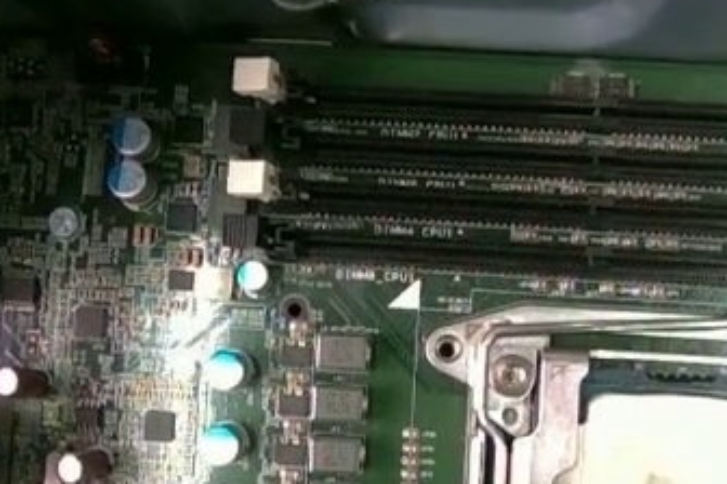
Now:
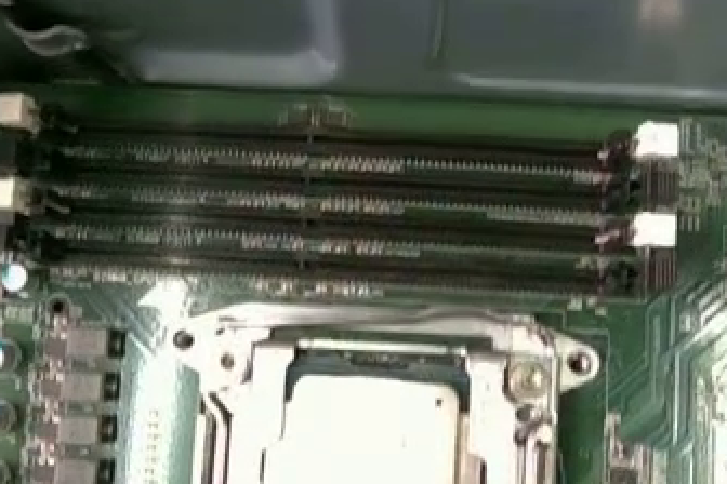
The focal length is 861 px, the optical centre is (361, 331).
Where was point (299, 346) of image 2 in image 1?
[591, 357]
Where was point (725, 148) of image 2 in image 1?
out of view
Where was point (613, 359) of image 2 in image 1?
out of view
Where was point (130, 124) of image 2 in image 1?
[378, 93]
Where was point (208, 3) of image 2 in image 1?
out of view
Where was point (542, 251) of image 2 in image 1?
out of view
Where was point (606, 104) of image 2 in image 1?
out of view
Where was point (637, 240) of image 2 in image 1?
out of view
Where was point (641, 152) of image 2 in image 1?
out of view
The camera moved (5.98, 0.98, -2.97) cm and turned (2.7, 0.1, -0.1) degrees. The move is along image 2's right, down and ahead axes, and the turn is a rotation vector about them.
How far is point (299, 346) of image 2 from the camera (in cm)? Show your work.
Match in image 1: (591, 357)
Lens distortion: small
With the camera's turn undone = (591, 357) rotated by (-2.7, -0.1, 0.1) degrees = (590, 398)
Shift in x = 590 - 299 = 291 px
Pixels from centre = 590 - 361 = 229 px
Depth = (focal length × move right - pixels from centre × move ahead) / shift = (861 × 5.98 - 229 × (-2.97)) / 291 = (5148.78 - (-680.13)) / 291 = 5828.91 / 291 = 20.0 cm
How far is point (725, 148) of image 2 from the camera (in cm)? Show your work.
Match in image 1: out of view, so can't triangulate
Estimated depth ≈ 20.7 cm
